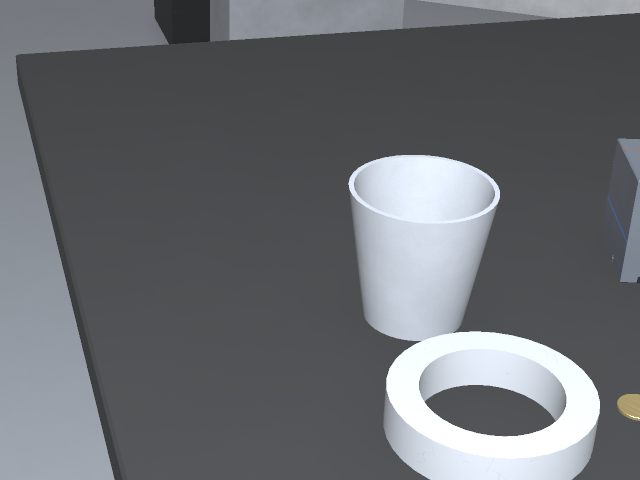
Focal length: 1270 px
- How far away from the viewer does the cup at 419,255 sit in mm?
- 695 mm
- How far is point 374,303 located from point 573,448 in mm?
- 160 mm
- At what distance from the camera does point 220,310 appear in mm?
- 754 mm
- Any idea how far point 30,10 is from point 381,272 in mm?
- 3490 mm
- I'm checking: point 30,10 further than 2000 mm from the camera? Reply YES or NO.
- YES
- Point 573,448 and point 402,325: which is further from the camera?
- point 402,325
- Need depth of point 381,272 from the camera. Use mm.
- 713 mm
